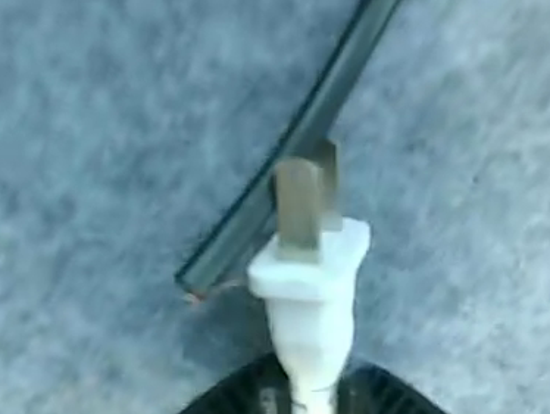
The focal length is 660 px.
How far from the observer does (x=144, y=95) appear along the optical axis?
0.359 ft

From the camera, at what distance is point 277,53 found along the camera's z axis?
0.107 m

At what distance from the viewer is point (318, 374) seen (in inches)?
4.19

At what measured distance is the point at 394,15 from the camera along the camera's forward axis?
106 millimetres

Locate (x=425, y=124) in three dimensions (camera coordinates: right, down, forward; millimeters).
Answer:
(25, -14, 109)

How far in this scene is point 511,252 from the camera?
11.3 centimetres

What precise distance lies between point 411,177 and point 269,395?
1.70 inches

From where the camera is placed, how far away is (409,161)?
11.0 centimetres

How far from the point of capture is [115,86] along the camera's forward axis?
10.9 cm

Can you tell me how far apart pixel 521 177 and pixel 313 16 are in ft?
0.144

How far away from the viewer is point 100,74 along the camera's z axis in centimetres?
10.9

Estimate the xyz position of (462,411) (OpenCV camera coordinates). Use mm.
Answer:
(35, 38, 120)

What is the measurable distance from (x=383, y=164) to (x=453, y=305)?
29 millimetres

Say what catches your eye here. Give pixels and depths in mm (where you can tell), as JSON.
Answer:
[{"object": "held plug", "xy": [309, 283], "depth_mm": 96}, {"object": "black cord", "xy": [327, 105]}]

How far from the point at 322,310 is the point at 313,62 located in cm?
3.9
